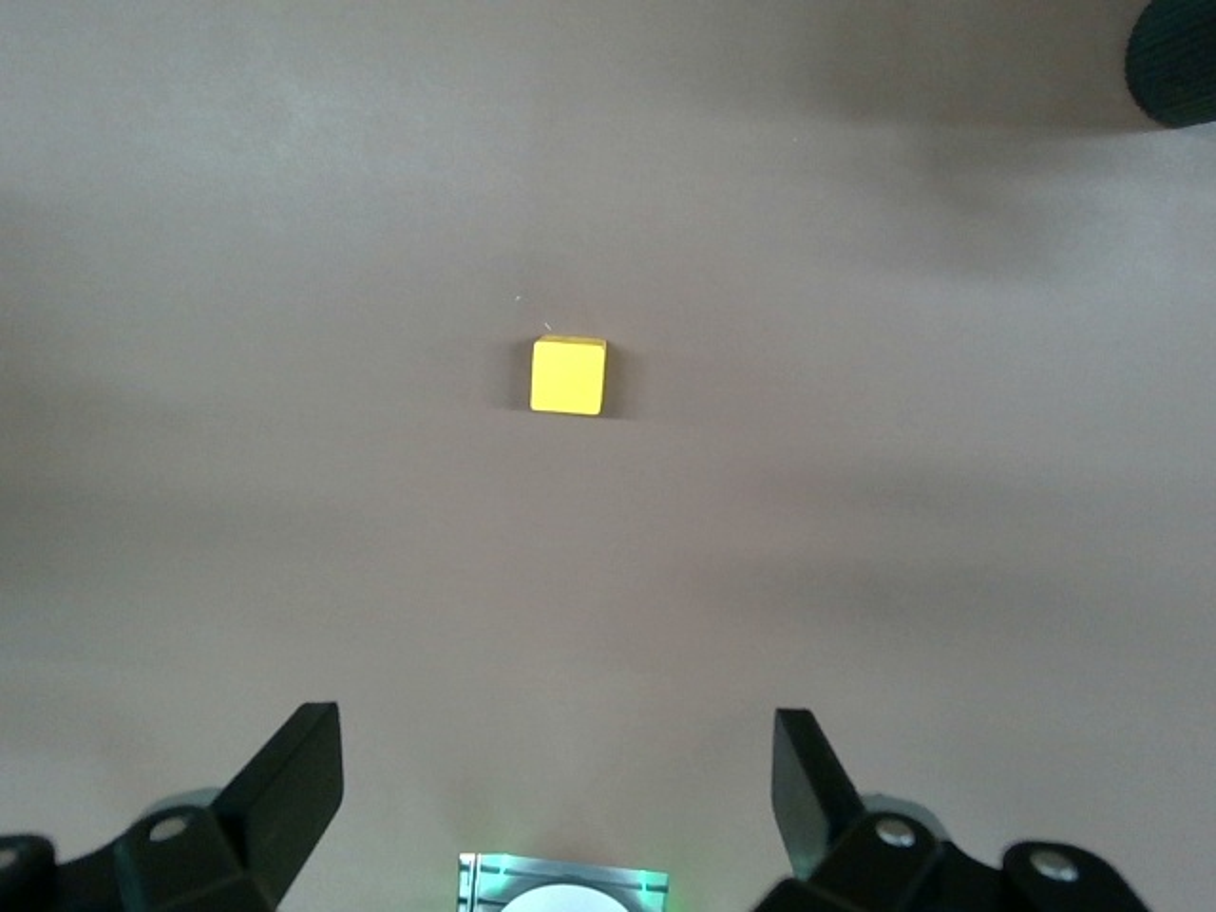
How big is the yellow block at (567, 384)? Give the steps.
Physical span ≈ 5.5 cm
Edges: (565, 415), (571, 337)
Apparent span = √((571 - 565)² + (415 - 337)²) = 78 px
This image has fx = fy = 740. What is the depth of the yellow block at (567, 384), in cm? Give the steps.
Depth = focal length × physical span / apparent span = 740 × 5.5 / 78 = 52.2 cm
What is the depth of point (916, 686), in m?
0.626
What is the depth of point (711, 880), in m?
0.685
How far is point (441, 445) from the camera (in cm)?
58.4
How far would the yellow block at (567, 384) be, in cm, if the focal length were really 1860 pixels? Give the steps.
Depth = focal length × physical span / apparent span = 1860 × 5.5 / 78 = 131.2 cm
